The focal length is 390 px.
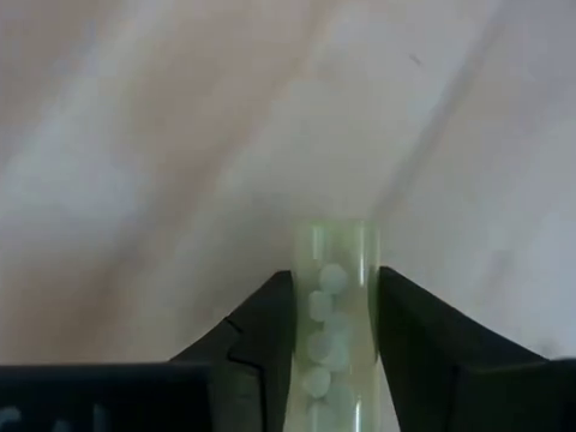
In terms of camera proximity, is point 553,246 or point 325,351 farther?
point 553,246

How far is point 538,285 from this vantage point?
0.122m

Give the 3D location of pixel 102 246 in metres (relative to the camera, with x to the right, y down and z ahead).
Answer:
(-0.047, 0.008, 0.098)

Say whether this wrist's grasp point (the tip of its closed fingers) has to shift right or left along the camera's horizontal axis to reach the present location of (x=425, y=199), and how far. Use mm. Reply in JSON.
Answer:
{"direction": "right", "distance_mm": 29}

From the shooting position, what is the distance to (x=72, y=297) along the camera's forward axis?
0.316 ft

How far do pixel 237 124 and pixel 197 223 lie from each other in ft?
0.094

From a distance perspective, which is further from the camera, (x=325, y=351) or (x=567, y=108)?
(x=567, y=108)

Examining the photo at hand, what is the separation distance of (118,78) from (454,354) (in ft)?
0.320

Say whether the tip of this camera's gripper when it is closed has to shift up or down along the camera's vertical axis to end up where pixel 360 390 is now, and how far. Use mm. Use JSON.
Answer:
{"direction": "down", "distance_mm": 27}

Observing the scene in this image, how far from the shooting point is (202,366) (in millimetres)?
36

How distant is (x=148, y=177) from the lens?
0.329ft

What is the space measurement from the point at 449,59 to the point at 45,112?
0.370 ft

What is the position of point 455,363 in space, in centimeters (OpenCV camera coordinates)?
(2.5, 2.2, 5.8)

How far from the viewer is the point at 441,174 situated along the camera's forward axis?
11.6 cm

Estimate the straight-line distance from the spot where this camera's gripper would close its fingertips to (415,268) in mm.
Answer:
27

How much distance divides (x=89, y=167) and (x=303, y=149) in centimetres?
5.5

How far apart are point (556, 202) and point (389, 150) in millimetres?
60

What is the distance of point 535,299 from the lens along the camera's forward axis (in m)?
0.122

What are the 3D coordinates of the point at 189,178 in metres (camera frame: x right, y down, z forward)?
(-0.026, -0.010, 0.102)

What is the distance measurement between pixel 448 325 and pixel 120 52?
99 millimetres

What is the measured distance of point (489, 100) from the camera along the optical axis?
0.392 ft

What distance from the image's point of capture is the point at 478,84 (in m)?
0.119

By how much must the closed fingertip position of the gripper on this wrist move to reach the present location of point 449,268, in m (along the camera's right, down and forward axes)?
(0.037, -0.004, 0.007)

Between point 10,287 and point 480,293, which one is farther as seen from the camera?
point 480,293

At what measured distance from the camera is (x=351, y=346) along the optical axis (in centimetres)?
10.2
